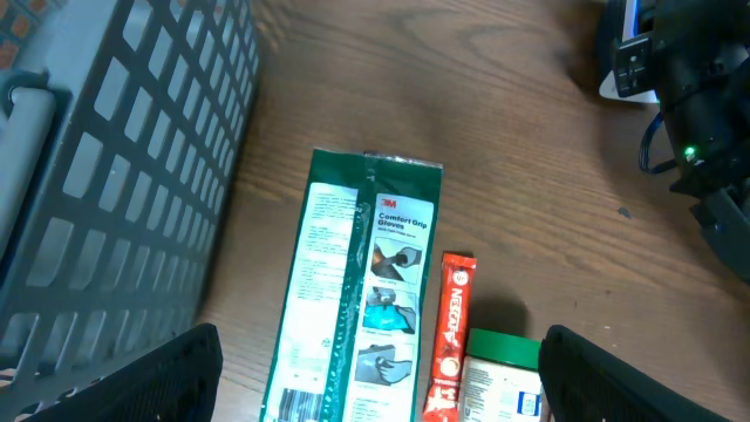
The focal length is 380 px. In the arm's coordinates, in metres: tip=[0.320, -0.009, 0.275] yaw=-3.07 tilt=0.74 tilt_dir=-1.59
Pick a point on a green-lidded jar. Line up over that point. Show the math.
Green-lidded jar: at (500, 382)
Spot straight below the gripper: (352, 327)
Offset right in the picture ≈ 0.117 m
Offset up in the picture ≈ -0.041 m
Picture right, in the arm's axes = (cos(yaw), sin(yaw)) = (cos(-3.07), sin(-3.07)) = (-0.997, -0.072)
Picture up, in the arm's axes = (-sin(yaw), cos(yaw)) = (0.072, -0.997)
Move = offset right × picture right + offset up × picture up = 0.117 × (-0.997, -0.072) + (-0.041) × (0.072, -0.997) = (-0.120, 0.032) m
New position = tip + move = (0.320, -0.009) + (-0.120, 0.032) = (0.200, 0.023) m
Distance to move = √((-0.120)² + 0.032²) = 0.124 m
Lined up already (within 0.02 m)? 0.124 ≥ 0.02, so no
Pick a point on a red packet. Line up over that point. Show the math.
Red packet: at (459, 265)
Spot straight below the gripper: (352, 327)
Offset right in the picture ≈ 0.105 m
Offset up in the picture ≈ 0.060 m
Picture right, in the arm's axes = (cos(yaw), sin(yaw)) = (cos(-3.07), sin(-3.07)) = (-0.997, -0.072)
Picture up, in the arm's axes = (-sin(yaw), cos(yaw)) = (0.072, -0.997)
Move = offset right × picture right + offset up × picture up = 0.105 × (-0.997, -0.072) + 0.060 × (0.072, -0.997) = (-0.100, -0.067) m
New position = tip + move = (0.320, -0.009) + (-0.100, -0.067) = (0.220, -0.076) m
Distance to move = √((-0.100)² + (-0.067)²) = 0.120 m
Lined up already (within 0.02 m)? 0.120 ≥ 0.02, so no
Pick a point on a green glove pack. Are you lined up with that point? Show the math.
Green glove pack: at (342, 376)
Spot straight below the gripper: (352, 327)
Offset right in the picture ≈ -0.008 m
Offset up in the picture ≈ -0.043 m
Picture right, in the arm's axes = (cos(yaw), sin(yaw)) = (cos(-3.07), sin(-3.07)) = (-0.997, -0.072)
Picture up, in the arm's axes = (-sin(yaw), cos(yaw)) = (0.072, -0.997)
Move = offset right × picture right + offset up × picture up = -0.008 × (-0.997, -0.072) + (-0.043) × (0.072, -0.997) = (0.005, 0.043) m
New position = tip + move = (0.320, -0.009) + (0.005, 0.043) = (0.325, 0.034) m
Distance to move = √(0.005² + 0.043²) = 0.043 m
Lined up (within 0.02 m)? 0.043 ≥ 0.02, so no
